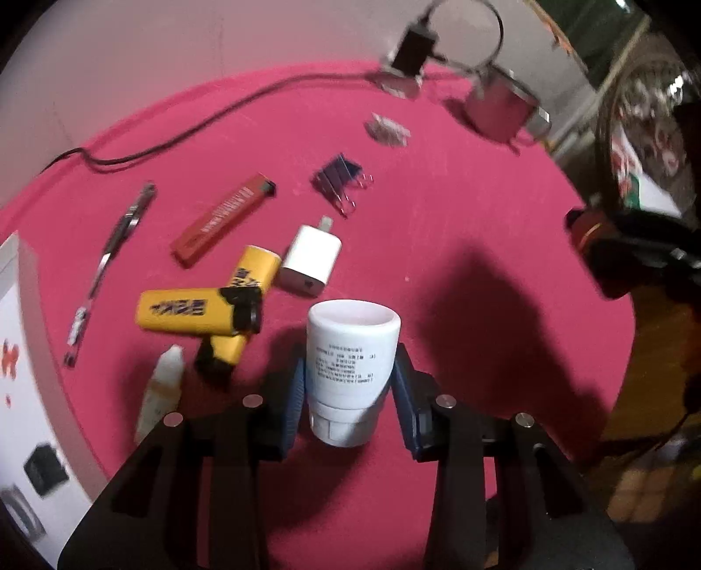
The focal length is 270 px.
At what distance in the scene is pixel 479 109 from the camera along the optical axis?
0.26m

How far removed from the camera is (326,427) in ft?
0.33

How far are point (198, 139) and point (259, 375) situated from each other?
19.7cm

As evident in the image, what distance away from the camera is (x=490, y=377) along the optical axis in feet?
0.58

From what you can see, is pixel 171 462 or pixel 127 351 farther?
pixel 127 351

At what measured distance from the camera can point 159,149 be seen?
167 millimetres

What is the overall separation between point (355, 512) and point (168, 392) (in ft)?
0.43

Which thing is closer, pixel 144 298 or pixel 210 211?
pixel 144 298

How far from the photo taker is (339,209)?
19.0 cm

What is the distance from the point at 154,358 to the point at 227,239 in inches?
3.49

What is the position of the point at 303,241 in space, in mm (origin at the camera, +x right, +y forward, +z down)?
(-23, 144, -24)

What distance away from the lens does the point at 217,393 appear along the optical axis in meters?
0.13

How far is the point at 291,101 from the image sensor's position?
221 millimetres

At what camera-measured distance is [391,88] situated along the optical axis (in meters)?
0.26

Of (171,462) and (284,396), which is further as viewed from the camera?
(284,396)

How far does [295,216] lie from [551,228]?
11.81 inches

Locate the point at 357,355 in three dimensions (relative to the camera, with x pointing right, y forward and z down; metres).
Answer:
(0.004, 0.090, 0.023)

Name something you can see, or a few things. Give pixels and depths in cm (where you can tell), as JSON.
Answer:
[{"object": "blue binder clip", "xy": [340, 179], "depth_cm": 17.5}, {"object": "white charger plug", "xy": [311, 261], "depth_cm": 14.2}, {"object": "pink tablecloth", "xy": [438, 272], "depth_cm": 19.4}, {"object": "pen", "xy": [110, 258]}, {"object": "white plastic bottle", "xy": [351, 350], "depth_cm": 8.9}, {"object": "red lighter", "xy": [224, 212], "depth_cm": 15.3}]
